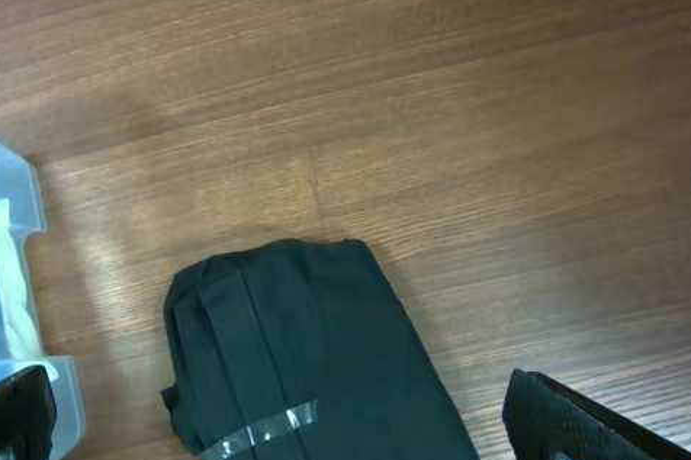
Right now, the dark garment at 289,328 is 22.4 cm from the gripper tips.
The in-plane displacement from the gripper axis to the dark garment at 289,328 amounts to 0.2 cm to the left and 12.7 cm down.
